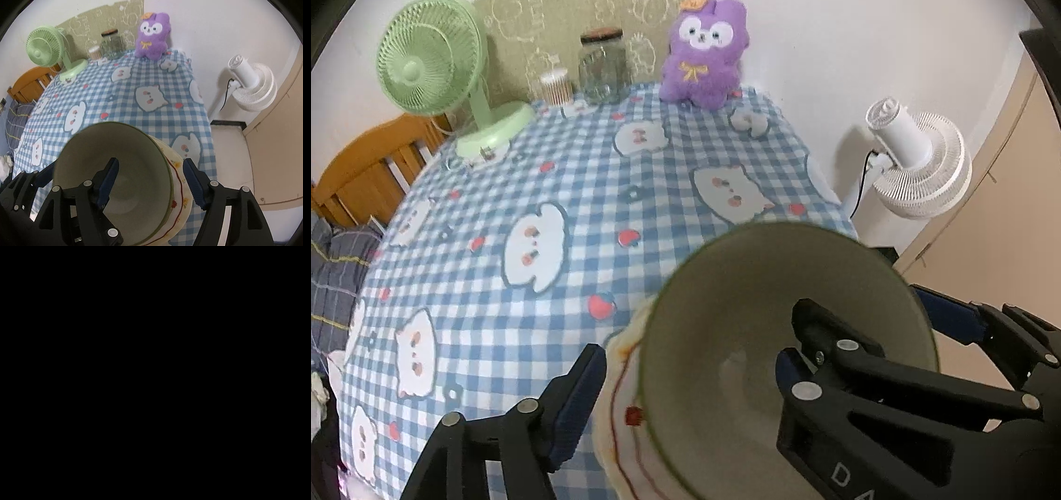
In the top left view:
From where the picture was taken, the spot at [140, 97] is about 30.8 centimeters away.
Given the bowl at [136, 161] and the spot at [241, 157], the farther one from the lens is the spot at [241, 157].
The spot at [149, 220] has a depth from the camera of 8.4 centimeters.
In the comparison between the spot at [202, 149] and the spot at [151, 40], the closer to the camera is the spot at [202, 149].
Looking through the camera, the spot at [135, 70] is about 37.3 centimeters away.
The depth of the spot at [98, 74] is 38.4 centimeters.
